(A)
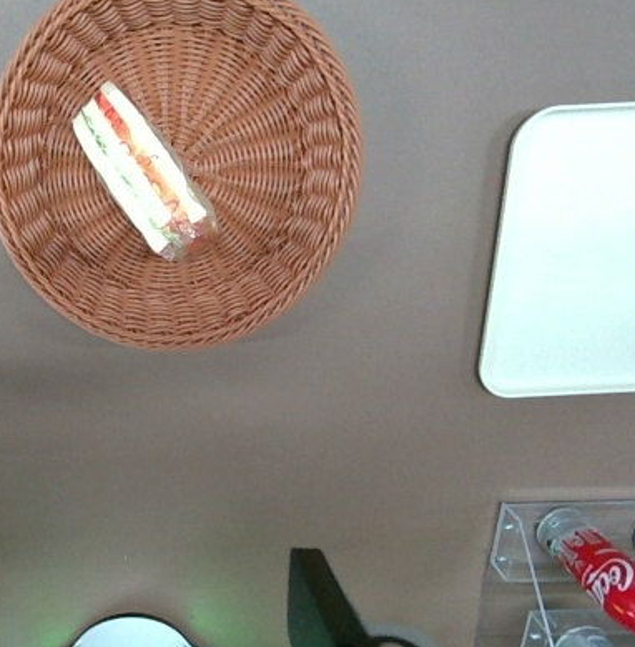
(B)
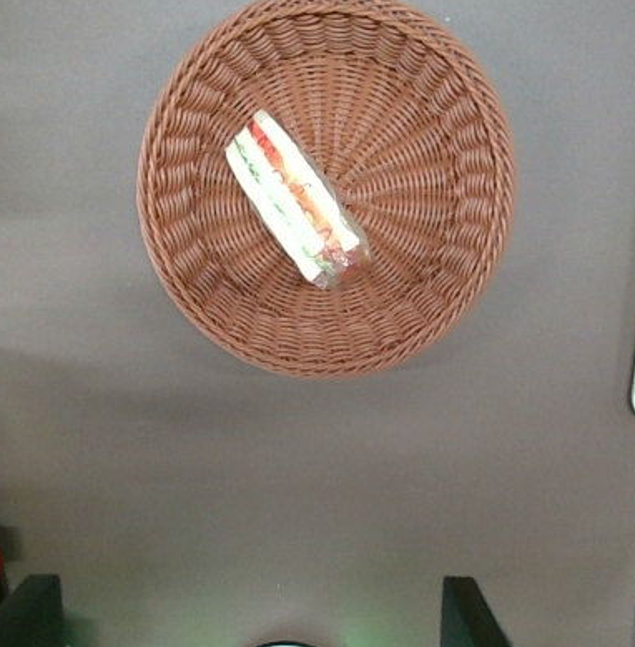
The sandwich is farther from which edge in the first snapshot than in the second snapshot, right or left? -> right
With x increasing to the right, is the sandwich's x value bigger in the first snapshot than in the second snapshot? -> no
